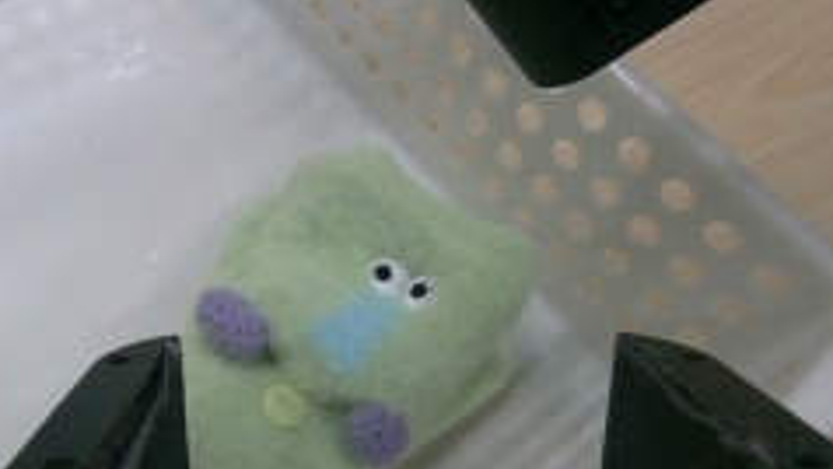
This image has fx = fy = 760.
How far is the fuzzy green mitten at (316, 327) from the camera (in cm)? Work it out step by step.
Physical size ~ 7.8 cm
Endpoints: (228, 238), (428, 439)
Size in pixels = sqrt((428 - 228)**2 + (439 - 238)**2) = 284 px
Depth = focal length * physical size / size in pixels = 760 * 7.8 / 284 = 20.9 cm
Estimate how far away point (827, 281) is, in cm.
17.1
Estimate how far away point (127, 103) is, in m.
0.27
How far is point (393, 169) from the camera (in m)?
0.22
